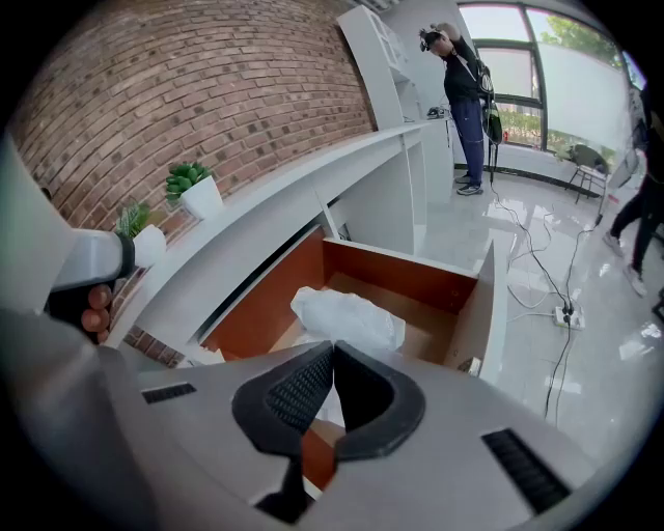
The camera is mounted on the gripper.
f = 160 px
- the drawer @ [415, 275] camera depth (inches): 9.0
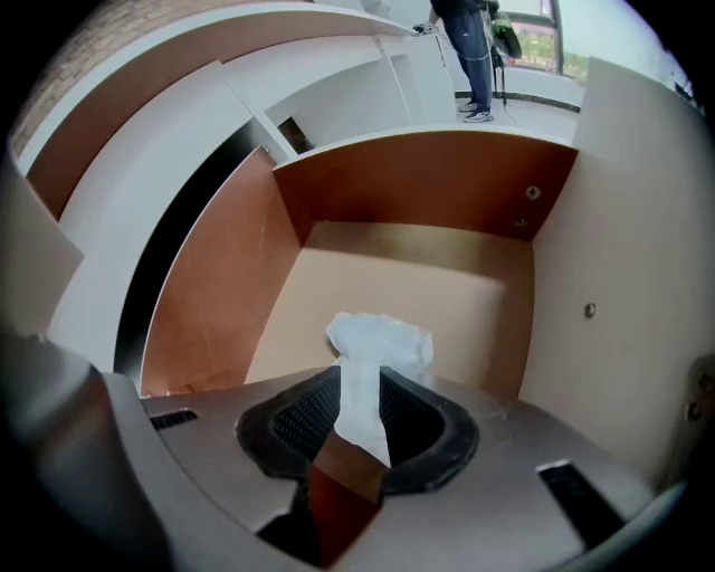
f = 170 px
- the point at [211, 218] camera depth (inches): 5.0
